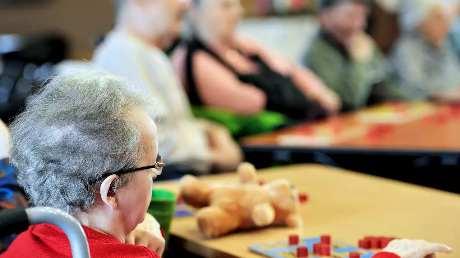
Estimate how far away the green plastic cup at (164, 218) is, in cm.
219.2
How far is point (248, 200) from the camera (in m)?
2.24
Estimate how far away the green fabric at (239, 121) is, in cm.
392.6
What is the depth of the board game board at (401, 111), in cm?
457.7
